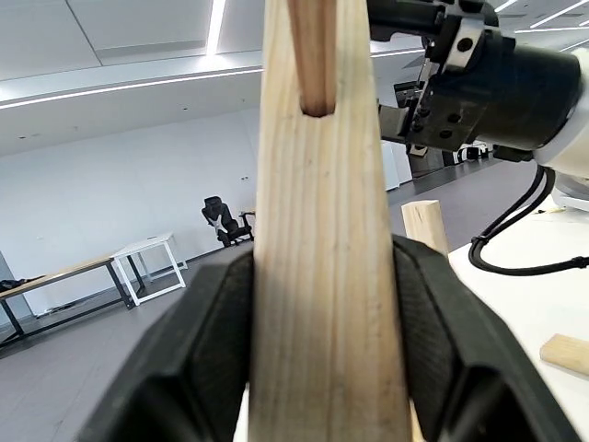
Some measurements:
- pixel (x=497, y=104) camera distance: 0.145 meters
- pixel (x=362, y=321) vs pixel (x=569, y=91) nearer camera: Pixel (x=362, y=321)
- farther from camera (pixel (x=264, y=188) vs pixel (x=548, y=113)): Pixel (x=548, y=113)
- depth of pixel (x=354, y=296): 0.073 meters
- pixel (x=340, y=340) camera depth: 0.071 meters
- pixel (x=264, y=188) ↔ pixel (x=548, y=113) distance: 0.161 meters
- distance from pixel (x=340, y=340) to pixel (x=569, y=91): 0.177 meters
